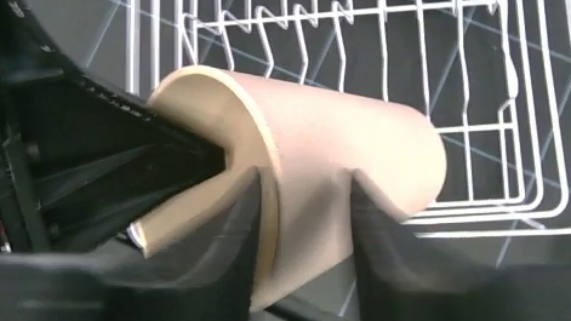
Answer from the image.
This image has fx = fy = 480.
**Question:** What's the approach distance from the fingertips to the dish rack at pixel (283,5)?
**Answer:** 291 millimeters forward.

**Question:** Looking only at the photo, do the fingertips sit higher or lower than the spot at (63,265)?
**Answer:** Higher.

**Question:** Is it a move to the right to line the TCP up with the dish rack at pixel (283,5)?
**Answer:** No

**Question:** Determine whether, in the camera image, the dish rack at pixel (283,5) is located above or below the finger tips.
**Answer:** Above.

